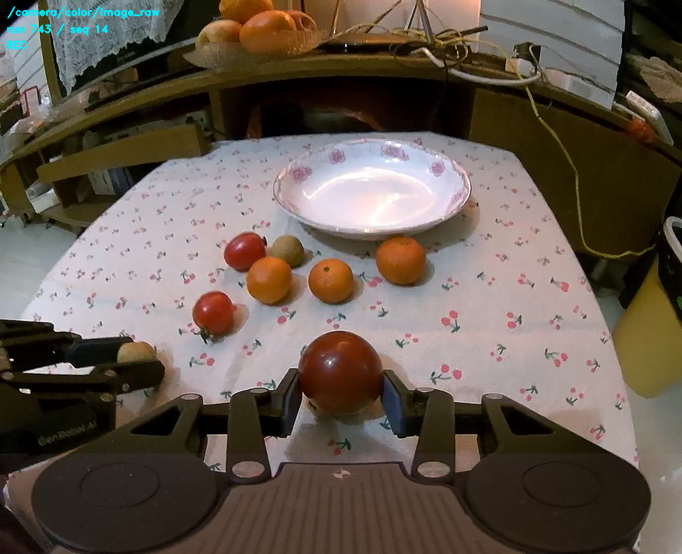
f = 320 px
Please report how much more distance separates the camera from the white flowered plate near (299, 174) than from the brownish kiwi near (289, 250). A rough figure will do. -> about 7cm
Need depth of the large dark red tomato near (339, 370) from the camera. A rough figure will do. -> about 12cm
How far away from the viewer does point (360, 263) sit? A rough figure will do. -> about 25cm
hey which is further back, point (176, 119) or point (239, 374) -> point (176, 119)
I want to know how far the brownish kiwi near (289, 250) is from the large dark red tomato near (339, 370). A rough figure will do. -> about 14cm
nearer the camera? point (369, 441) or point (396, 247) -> point (369, 441)
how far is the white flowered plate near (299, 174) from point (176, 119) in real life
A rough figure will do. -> about 34cm
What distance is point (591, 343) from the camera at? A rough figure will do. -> about 17cm
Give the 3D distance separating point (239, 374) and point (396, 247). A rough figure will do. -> about 13cm
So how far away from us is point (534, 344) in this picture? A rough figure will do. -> about 18cm
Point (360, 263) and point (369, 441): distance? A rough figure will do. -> about 14cm
